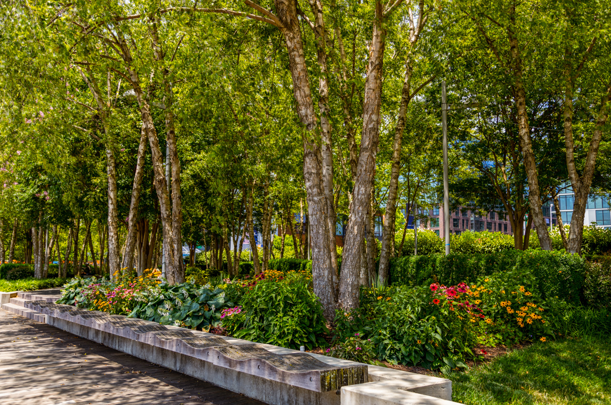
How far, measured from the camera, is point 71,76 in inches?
439

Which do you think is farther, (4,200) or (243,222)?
(243,222)

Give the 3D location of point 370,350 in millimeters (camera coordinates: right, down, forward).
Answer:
(873, 1980, 5969)

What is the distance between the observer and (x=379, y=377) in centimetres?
462

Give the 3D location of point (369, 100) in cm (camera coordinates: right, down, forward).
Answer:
(119, -190, 831)

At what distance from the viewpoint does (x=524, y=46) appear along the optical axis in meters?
15.2

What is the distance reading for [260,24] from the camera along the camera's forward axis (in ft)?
34.2

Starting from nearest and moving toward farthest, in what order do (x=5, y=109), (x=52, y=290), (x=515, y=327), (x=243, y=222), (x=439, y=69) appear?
(x=515, y=327) → (x=5, y=109) → (x=439, y=69) → (x=52, y=290) → (x=243, y=222)

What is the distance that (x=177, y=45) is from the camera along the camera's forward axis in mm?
13180

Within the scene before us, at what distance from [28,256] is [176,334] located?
3908 centimetres

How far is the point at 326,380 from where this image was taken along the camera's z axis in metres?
4.23

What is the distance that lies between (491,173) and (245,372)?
1916cm

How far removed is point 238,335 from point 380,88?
5.15 meters

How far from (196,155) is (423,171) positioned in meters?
11.5

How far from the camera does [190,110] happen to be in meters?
10.2

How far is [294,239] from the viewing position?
30422 millimetres

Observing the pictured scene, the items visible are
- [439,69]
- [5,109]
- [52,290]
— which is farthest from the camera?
[52,290]

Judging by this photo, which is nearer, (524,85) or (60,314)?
(60,314)

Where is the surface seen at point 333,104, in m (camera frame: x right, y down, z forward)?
(0.89, -3.09, 14.12)

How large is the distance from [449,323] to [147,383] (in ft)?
14.1

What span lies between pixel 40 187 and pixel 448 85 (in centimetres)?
1964

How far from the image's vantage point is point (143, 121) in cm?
1262

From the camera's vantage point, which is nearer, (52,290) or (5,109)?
(5,109)
